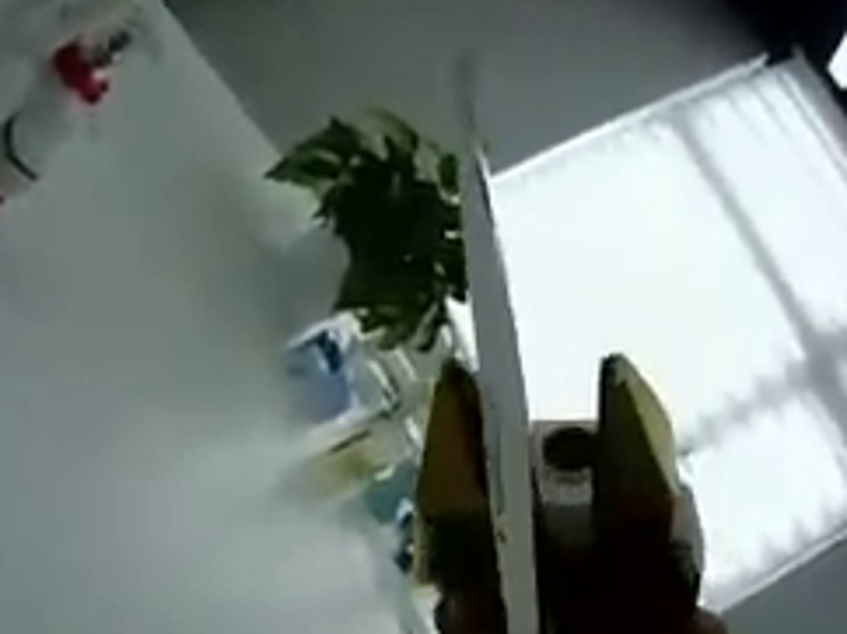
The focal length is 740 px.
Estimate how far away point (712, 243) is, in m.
2.645
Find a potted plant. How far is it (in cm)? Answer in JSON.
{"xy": [383, 187], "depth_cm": 109.8}
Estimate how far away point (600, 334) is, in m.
2.572
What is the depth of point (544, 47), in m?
2.746
